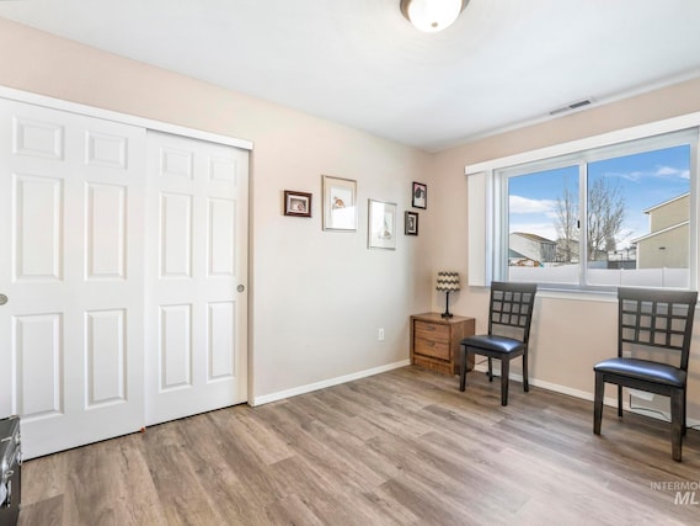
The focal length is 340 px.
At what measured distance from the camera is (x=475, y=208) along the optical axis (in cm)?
364

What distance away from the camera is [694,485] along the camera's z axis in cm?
179

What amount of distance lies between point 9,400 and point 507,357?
3.29 m

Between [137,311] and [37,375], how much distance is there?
598 mm

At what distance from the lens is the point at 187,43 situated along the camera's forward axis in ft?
6.82

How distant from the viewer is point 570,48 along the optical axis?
6.95ft

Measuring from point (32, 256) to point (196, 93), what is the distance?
1498 mm

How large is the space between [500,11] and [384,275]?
7.91ft

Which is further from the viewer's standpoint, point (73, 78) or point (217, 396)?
point (217, 396)

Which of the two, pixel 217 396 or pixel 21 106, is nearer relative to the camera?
pixel 21 106

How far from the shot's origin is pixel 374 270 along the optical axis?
3603 mm

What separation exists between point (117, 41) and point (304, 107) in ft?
4.44

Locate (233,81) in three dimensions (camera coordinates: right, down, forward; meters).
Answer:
(-0.87, -1.34, 2.53)

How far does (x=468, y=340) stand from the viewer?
9.96 ft

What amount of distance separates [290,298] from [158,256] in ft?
3.53

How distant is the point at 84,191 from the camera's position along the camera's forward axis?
209 centimetres

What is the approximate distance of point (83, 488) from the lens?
1723mm

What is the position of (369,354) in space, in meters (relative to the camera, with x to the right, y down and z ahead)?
(0.20, 0.94, 3.54)

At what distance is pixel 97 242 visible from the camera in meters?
2.14

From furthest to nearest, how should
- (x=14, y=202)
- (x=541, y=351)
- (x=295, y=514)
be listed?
(x=541, y=351) > (x=14, y=202) > (x=295, y=514)

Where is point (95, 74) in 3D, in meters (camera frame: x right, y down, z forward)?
(-1.59, -1.17, 2.11)

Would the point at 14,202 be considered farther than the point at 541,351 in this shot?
No

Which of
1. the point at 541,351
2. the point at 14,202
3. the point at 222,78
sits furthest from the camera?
the point at 541,351
